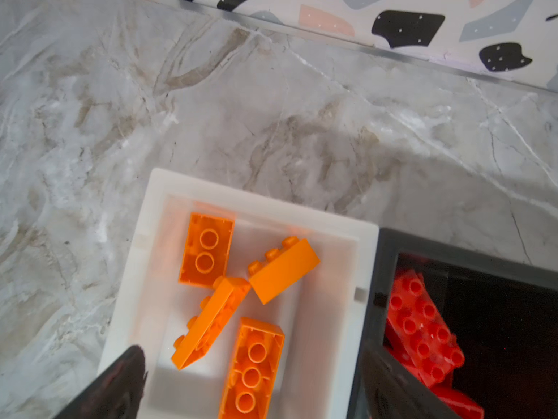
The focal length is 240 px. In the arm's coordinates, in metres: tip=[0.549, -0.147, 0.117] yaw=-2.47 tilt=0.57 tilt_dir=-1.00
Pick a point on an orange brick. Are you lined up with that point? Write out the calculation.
Orange brick: at (247, 391)
Spot straight below the gripper: (240, 303)
Gap right in the picture ≈ 0.004 m
Gap up in the picture ≈ -0.048 m
Picture right, in the arm's axes = (cos(yaw), sin(yaw)) = (cos(-2.47), sin(-2.47)) = (-0.783, -0.622)
Picture up, in the arm's axes = (-sin(yaw), cos(yaw)) = (0.622, -0.783)
Move = gap right × picture right + gap up × picture up = 0.004 × (-0.783, -0.622) + (-0.048) × (0.622, -0.783) = (-0.033, 0.035) m
Goal = tip + move = (0.549, -0.147) + (-0.033, 0.035) = (0.516, -0.112) m
Length of the move = √((-0.033)² + 0.035²) = 0.048 m
Lined up (within 0.02 m)? 0.048 ≥ 0.02, so no
